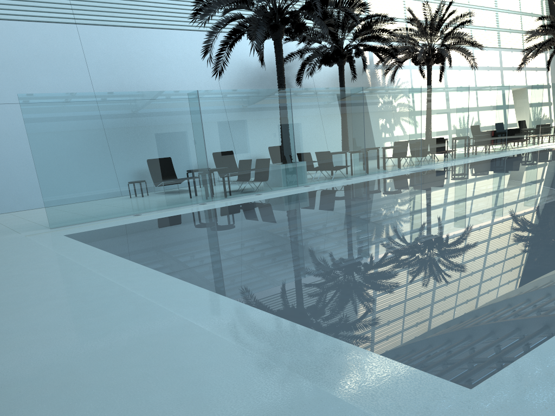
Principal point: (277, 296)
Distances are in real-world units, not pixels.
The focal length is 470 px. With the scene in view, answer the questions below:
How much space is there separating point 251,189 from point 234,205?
173 cm

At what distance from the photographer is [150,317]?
3912mm

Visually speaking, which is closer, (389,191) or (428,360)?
(428,360)

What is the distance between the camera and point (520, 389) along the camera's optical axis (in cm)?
240

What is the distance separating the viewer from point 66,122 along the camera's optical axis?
9764 millimetres

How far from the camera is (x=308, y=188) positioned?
1319 centimetres

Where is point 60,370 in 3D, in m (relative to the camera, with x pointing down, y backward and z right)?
(0.49, -3.08, -1.41)

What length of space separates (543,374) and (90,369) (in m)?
2.69

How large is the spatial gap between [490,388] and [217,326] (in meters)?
1.97

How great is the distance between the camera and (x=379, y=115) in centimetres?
1507

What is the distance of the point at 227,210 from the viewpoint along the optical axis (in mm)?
10393

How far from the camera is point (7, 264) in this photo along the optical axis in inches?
263

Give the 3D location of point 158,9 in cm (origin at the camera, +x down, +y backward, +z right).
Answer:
(-1060, -1748, -440)

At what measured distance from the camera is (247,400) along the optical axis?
250cm

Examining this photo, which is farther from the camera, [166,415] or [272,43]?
[272,43]

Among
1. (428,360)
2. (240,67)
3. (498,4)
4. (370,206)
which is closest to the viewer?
(428,360)

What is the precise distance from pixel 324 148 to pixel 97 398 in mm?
12583

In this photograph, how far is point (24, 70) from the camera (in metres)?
14.9

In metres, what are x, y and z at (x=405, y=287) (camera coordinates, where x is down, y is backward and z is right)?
(-0.07, -4.17, 1.13)

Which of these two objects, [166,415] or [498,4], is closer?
[166,415]

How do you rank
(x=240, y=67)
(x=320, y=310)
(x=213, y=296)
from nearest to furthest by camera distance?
1. (x=320, y=310)
2. (x=213, y=296)
3. (x=240, y=67)

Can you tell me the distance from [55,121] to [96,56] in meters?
8.21

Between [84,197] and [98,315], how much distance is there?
7078mm
